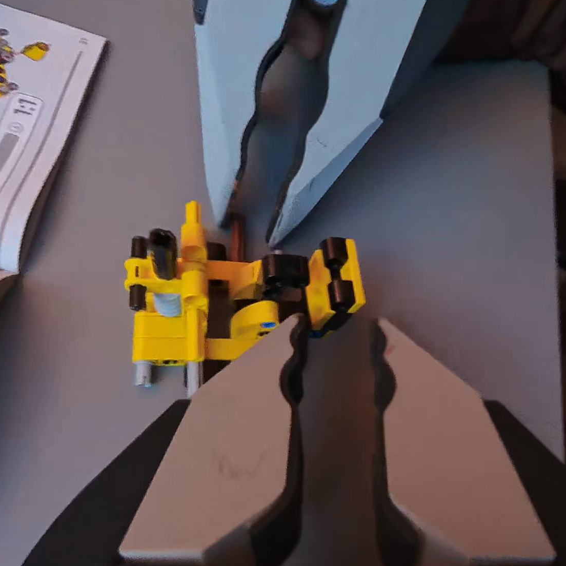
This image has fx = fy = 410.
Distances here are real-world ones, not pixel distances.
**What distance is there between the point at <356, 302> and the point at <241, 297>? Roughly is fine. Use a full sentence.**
From the point at <356, 302> to the point at <241, 297> it is 2 inches.

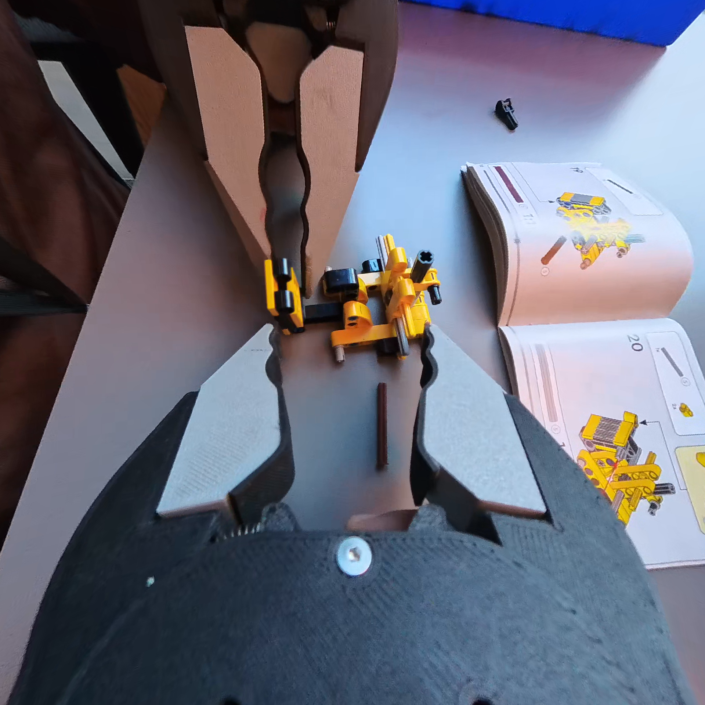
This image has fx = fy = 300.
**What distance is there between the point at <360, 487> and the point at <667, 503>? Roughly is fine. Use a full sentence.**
From the point at <360, 487> to the point at <667, 503> it is 6 inches.

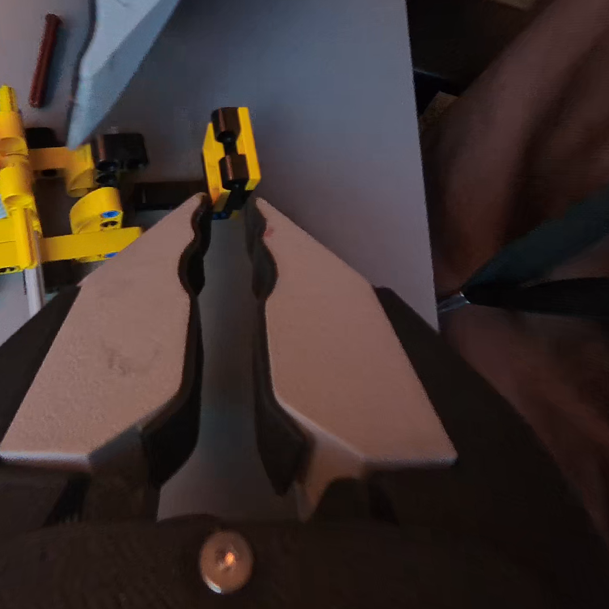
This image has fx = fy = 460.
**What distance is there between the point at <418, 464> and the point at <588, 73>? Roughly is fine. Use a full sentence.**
From the point at <418, 464> to the point at <588, 73> it is 9 inches.

